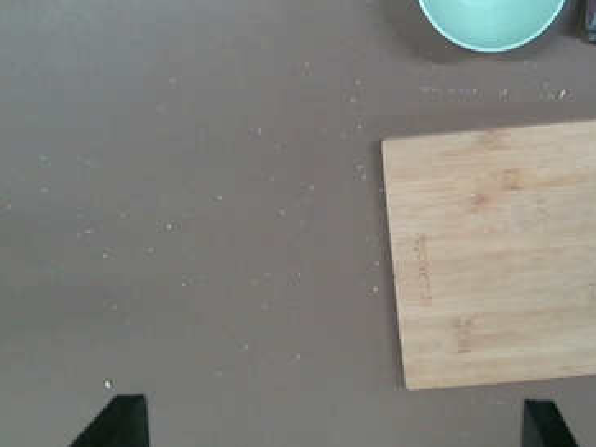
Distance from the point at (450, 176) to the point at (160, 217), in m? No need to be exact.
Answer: 0.26 m
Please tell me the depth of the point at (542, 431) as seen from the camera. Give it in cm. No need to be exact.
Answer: 13 cm
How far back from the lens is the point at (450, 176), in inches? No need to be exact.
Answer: 21 in
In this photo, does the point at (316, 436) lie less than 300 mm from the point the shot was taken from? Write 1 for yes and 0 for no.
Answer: 0
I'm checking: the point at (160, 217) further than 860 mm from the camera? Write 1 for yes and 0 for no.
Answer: 0
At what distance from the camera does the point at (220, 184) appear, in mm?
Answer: 583 mm
